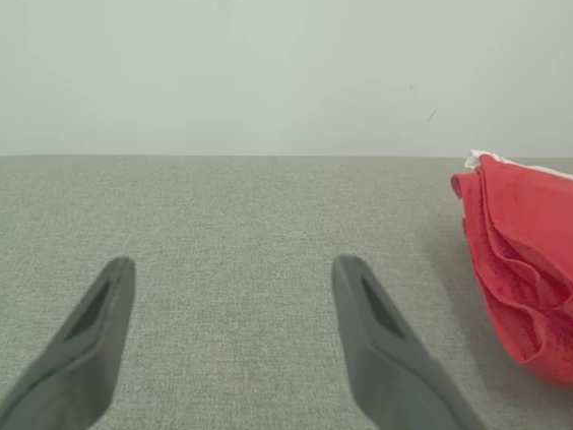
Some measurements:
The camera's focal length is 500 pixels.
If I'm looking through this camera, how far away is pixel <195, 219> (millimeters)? 354 mm
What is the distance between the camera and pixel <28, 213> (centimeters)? 35.7 cm
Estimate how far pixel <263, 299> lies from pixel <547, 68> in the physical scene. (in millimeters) 580 mm
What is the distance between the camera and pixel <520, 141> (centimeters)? 72.2 cm
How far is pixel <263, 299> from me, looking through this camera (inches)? 11.0 in
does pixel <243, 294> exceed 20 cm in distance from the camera Yes
